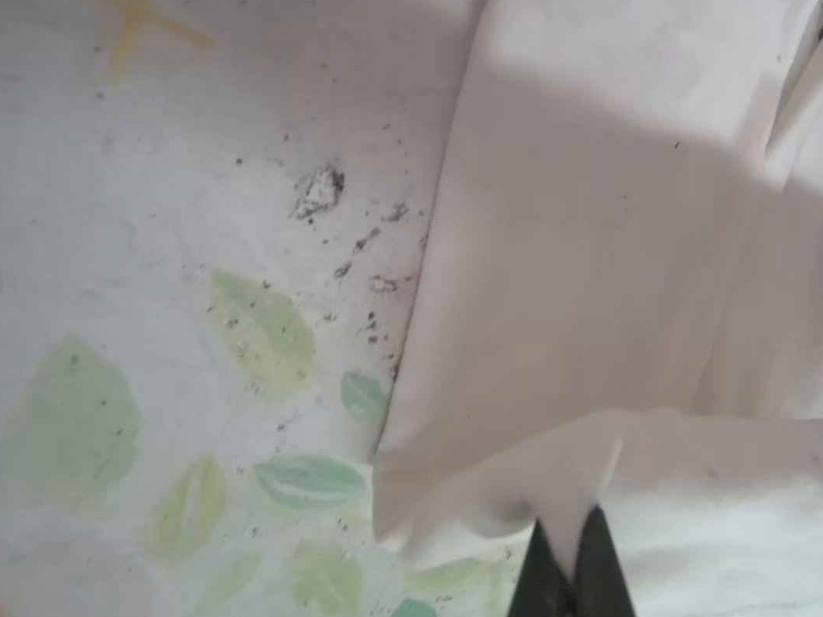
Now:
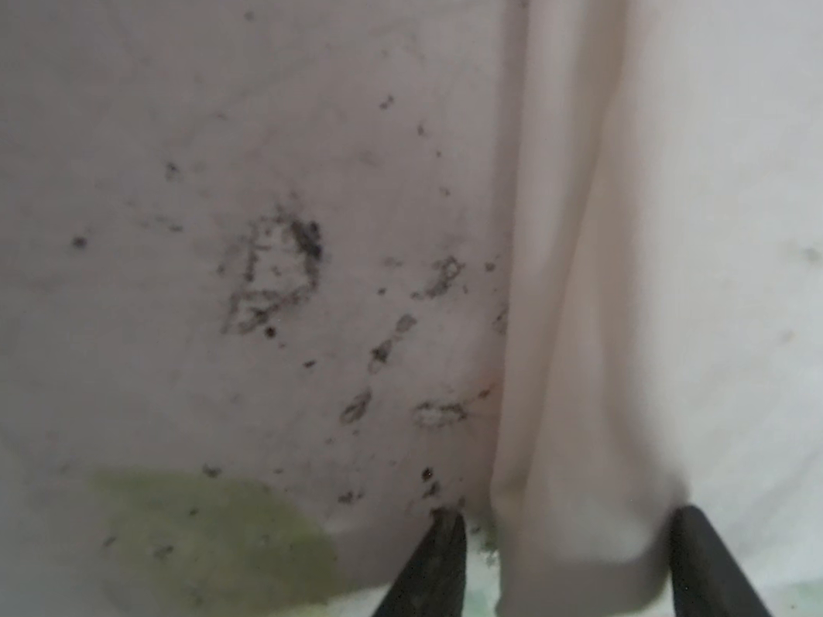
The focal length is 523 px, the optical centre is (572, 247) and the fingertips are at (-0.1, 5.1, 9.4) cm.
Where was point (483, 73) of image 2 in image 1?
[432, 122]
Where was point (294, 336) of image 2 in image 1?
[321, 226]
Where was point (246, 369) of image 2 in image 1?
[295, 237]
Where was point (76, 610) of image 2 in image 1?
[183, 343]
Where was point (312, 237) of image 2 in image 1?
[340, 180]
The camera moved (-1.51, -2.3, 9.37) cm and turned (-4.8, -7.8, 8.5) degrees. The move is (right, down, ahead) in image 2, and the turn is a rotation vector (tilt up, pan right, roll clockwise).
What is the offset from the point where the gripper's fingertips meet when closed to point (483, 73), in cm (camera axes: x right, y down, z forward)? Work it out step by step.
Match in image 1: (432, 122)
Lens distortion: small, but non-square pixels can throw off triangulation
Depth by eye ≈ 7.8 cm
Right of the camera ≈ -1.3 cm
Down from the camera ≈ -2.4 cm
Offset = (right, down, depth) − fingertips = (-1.3, -2.4, 7.8) − (-0.1, 5.1, 9.4) = (-1.2, -7.5, -1.6) cm
Between the fingers? no
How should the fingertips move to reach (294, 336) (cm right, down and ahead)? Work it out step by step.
Match in image 1: (321, 226)
Lens distortion: small
With the camera's turn undone = (321, 226) rotated by (4.8, 7.8, -8.5) degrees = (399, 215)
Disparity in y = 215 − 336 = -121 px
Pixels from centre = 215 − 247 = -32 px
Depth = (focal length × move down − pixels from centre × move ahead) / disparity = (523 × (-2.3) − (-32) × 9.37) / (-121) = (-1202.9 − (-299.84)) / (-121) = -903.06 / (-121) = 7.5 cm
Right of the camera = (x − centre x) × depth / focal length = (294 − 572) × 7.5 / 523 = -4.0 cm
Down from the camera = (y − centre y) × depth / focal length = (336 − 247) × 7.5 / 523 = 1.3 cm
Offset = (right, down, depth) − fingertips = (-4.0, 1.3, 7.5) − (-0.1, 5.1, 9.4) = (-3.9, -3.8, -1.9) cm
Between the fingers? no
